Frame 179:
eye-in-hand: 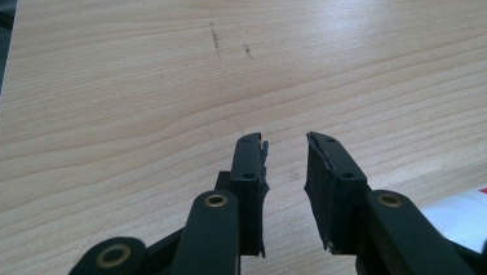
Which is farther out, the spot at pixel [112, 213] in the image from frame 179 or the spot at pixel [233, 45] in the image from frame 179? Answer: The spot at pixel [233, 45] in the image from frame 179
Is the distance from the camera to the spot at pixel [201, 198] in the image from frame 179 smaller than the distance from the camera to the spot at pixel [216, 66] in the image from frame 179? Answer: Yes
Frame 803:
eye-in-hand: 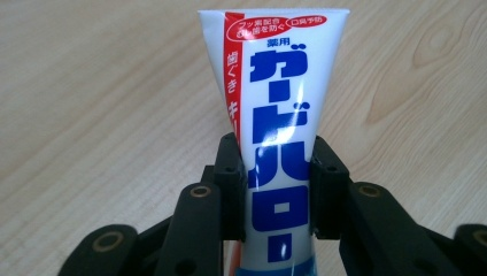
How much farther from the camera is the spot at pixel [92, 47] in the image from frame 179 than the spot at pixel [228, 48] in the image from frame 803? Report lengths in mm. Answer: 135 mm
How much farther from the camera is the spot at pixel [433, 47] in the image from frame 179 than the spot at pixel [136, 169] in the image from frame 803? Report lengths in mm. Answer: 49 mm
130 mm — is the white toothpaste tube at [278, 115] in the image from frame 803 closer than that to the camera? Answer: Yes
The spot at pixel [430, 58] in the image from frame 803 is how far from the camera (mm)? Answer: About 176 mm
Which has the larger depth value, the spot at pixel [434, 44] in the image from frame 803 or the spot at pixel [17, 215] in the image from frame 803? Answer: The spot at pixel [434, 44] in the image from frame 803
